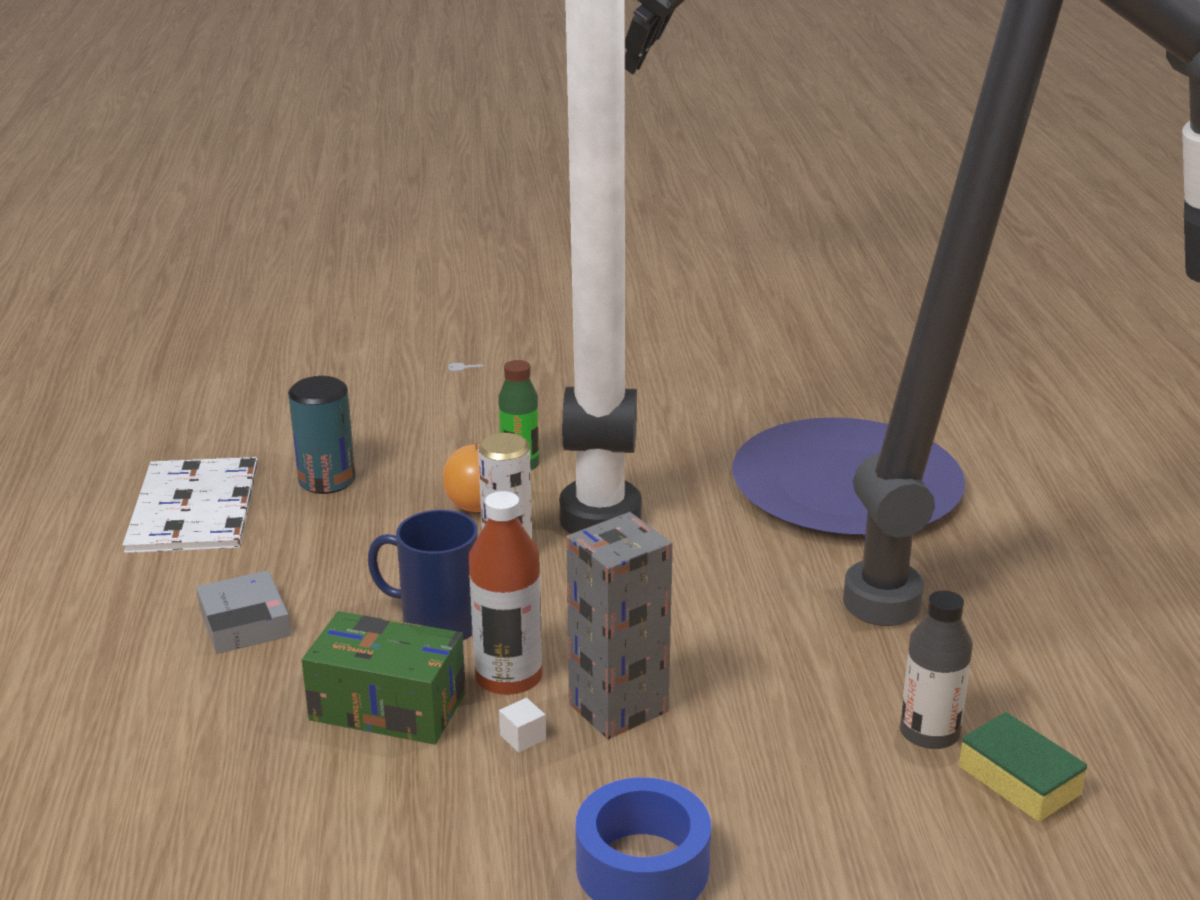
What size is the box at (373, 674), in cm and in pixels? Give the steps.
Physical size ≈ 15.3 cm
Edge pixels: (302, 662), (465, 691)
Apparent size = √((465 - 302)² + (691 - 662)²) = 166 px
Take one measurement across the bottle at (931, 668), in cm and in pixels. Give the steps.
Physical size ≈ 5.3 cm
Edge pixels: (907, 665), (968, 673)
Apparent size = √((968 - 907)² + (673 - 665)²) = 62 px
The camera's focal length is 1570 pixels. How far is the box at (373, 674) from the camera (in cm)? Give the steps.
Depth = focal length × physical size / apparent size = 1570 × 15.3 / 166 = 144.7 cm
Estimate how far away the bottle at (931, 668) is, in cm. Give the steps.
Depth = focal length × physical size / apparent size = 1570 × 5.3 / 62 = 134.2 cm
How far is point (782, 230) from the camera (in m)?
2.497
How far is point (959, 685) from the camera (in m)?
1.381
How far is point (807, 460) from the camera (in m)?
1.853
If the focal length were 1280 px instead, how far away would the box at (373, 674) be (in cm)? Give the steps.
Depth = focal length × physical size / apparent size = 1280 × 15.3 / 166 = 118.0 cm
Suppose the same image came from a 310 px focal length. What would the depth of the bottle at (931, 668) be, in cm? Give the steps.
Depth = focal length × physical size / apparent size = 310 × 5.3 / 62 = 26.5 cm
